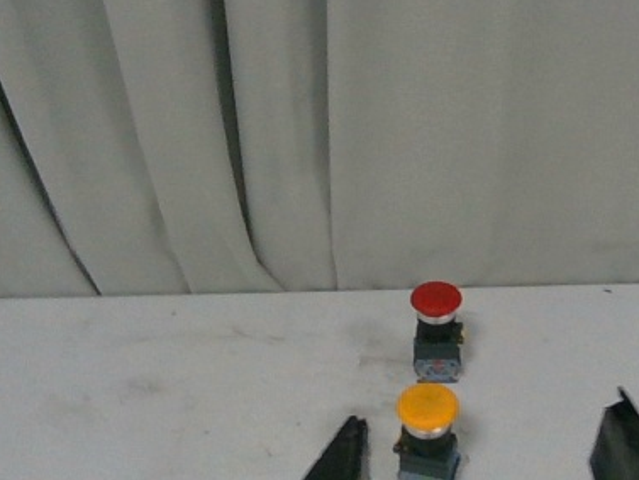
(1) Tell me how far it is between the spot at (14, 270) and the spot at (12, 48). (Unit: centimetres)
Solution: 22.8 cm
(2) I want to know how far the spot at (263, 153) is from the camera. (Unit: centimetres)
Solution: 53.6 cm
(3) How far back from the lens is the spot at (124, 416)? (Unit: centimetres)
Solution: 52.9 cm
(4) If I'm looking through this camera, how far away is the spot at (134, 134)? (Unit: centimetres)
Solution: 54.4 cm
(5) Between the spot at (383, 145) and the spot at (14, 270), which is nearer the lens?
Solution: the spot at (383, 145)
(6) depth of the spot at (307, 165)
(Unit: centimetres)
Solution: 54.3 cm
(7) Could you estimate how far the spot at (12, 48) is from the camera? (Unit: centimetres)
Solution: 50.6 cm
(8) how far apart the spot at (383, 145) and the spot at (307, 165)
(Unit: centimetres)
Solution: 6.5 cm
